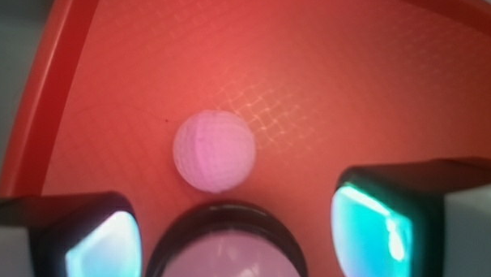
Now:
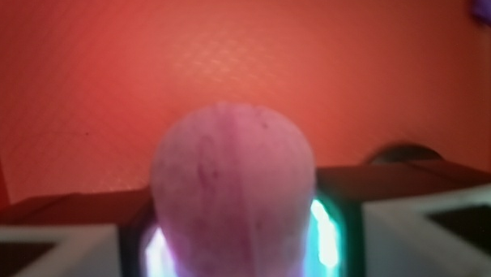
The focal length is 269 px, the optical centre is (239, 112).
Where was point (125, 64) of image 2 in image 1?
[247, 70]
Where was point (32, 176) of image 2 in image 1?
[107, 146]
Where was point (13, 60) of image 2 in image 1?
[144, 29]
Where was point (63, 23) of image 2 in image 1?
[205, 15]
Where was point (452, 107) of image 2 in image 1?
out of view
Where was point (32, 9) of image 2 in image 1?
out of view
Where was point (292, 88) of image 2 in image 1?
[394, 147]
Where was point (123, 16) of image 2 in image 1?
[260, 29]
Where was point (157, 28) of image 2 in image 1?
[286, 49]
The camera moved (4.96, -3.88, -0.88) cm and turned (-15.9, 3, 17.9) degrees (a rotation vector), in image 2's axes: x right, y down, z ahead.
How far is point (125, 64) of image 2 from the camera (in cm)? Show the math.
In image 1: (247, 70)
Lens distortion: small
With the camera's turn undone = (247, 70) rotated by (15.9, -3, -17.9) degrees = (206, -9)
Disparity in x = 206 − 125 = 81 px
Pixels from centre = 206 − 239 = -33 px
Depth = (focal length × move right − pixels from centre × move ahead) ÷ disparity = (269 × 4.96 − (-33) × (-0.88)) ÷ 81 = (1334.24 − 29.04) ÷ 81 = 1305.2 ÷ 81 = 16.1 cm
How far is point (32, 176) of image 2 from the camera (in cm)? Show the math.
In image 1: (107, 146)
Lens distortion: too large to triangulate
Estimated depth ≈ 15.9 cm
